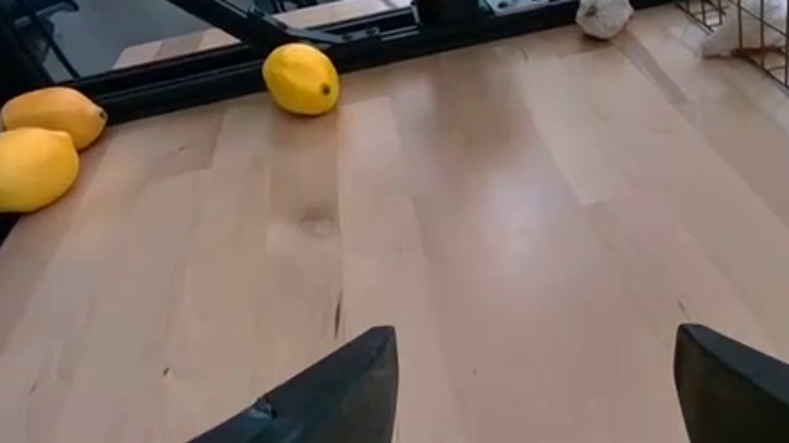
Turn the image a quarter turn anticlockwise: which of the yellow fruit near (24, 164) or the whitish knobbly bulb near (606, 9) is then nearer the left-hand edge? -> the whitish knobbly bulb
If you reflected this image in a mirror held along its bottom edge, would the reflection show the whitish knobbly bulb to the right or left of the yellow fruit near (24, 164)? -> right
To blur out the whitish knobbly bulb for privacy, which half of the image should I blur, right or left? -> right
If the camera were level and pointing due south, would the yellow fruit near (24, 164) be toward the west or east? -> east
